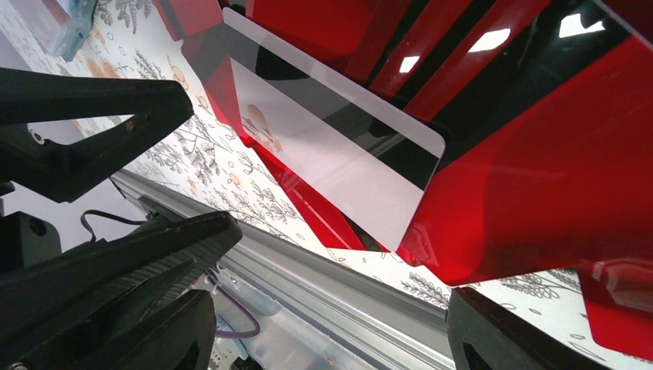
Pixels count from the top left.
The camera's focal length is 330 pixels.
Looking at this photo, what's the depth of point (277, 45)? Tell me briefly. The distance between the lens and point (277, 45) is 99mm.
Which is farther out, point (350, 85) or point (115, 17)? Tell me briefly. Of the pair point (350, 85) and point (115, 17), the one farther out is point (115, 17).
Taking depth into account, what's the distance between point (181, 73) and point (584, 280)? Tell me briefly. Between point (181, 73) and point (584, 280), the distance is 189mm.
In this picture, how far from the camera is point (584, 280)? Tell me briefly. Looking through the camera, point (584, 280) is about 81mm away.
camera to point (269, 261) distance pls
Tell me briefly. Along the camera's viewing axis, point (269, 261) is 265mm out.
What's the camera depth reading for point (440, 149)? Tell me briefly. In camera coordinates, point (440, 149) has a depth of 80mm.
